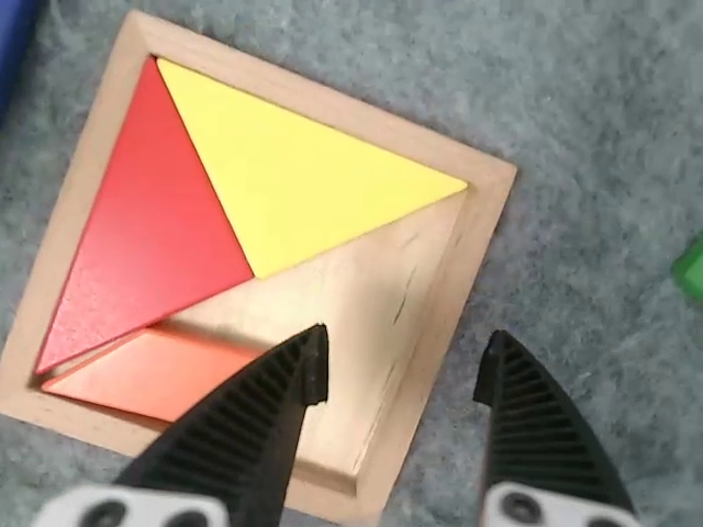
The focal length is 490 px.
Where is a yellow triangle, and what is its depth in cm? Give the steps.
Pixel: (287, 187)
Endpoints: (252, 270), (313, 121)
Apparent span = √((313 - 252)² + (270 - 121)²) = 161 px
Real span ≈ 4.9 cm
Distance from the camera = focal length · real span / apparent span = 490 · 4.9 / 161 = 14.9 cm
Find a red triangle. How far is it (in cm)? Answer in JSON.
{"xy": [144, 243], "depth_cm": 14.8}
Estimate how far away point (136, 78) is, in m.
0.146
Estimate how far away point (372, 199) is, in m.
0.153
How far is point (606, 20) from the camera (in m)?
0.162
